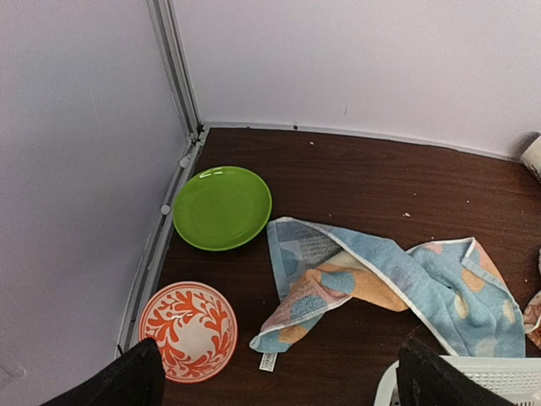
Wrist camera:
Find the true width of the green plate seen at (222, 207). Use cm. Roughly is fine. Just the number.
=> 15
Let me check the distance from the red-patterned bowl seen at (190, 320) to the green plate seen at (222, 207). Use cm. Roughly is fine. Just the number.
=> 18
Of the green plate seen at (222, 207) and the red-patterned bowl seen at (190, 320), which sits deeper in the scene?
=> green plate
